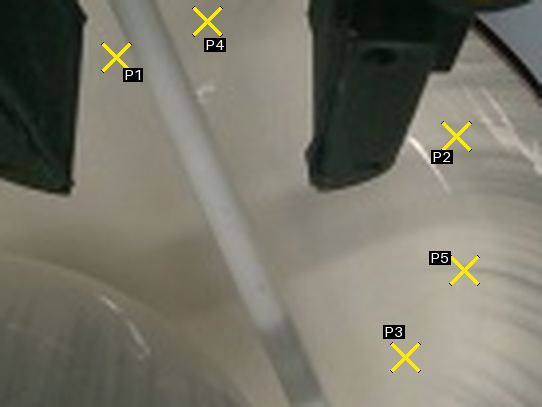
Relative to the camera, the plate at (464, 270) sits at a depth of 16.1 cm.
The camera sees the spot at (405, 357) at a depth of 17.4 cm.
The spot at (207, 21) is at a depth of 13.5 cm.
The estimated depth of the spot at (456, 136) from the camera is 14.2 cm.
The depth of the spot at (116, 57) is 14.0 cm.
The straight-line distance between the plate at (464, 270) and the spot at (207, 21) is 6.8 cm.
